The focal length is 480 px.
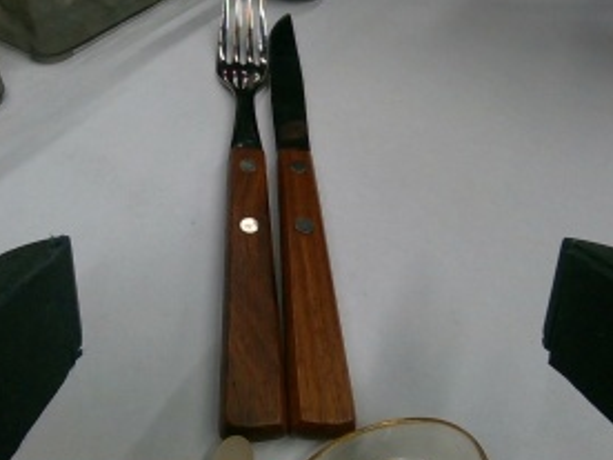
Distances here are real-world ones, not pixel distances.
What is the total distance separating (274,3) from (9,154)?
165 millimetres

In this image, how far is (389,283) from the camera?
0.516 ft

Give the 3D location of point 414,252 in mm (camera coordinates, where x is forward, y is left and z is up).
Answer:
(167, -36, -7)

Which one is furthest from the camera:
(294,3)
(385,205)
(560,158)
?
(294,3)

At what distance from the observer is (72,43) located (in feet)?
0.666

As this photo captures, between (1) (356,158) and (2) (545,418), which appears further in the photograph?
(1) (356,158)

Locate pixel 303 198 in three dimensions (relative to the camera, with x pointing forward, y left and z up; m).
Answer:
(0.161, 0.001, 0.010)

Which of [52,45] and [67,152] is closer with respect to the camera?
[67,152]

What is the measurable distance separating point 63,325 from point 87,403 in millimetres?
55

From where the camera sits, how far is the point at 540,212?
7.50 inches

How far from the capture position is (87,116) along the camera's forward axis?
0.604ft

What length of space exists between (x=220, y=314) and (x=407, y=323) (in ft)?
0.185

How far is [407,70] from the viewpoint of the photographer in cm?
24.1

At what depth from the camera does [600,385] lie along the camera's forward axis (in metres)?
0.078

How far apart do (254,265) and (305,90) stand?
107 mm

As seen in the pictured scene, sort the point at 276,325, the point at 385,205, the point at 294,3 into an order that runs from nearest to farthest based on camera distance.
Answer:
the point at 276,325 < the point at 385,205 < the point at 294,3

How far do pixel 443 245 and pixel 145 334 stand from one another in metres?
0.103

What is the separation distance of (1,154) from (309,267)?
0.120 m

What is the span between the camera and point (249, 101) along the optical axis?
0.649 feet

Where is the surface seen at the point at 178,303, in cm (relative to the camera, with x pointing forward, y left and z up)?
(14.1, 3.8, -2.2)

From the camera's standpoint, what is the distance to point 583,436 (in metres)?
0.136

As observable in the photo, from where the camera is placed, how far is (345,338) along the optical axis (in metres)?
0.142

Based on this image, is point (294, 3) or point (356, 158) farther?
point (294, 3)
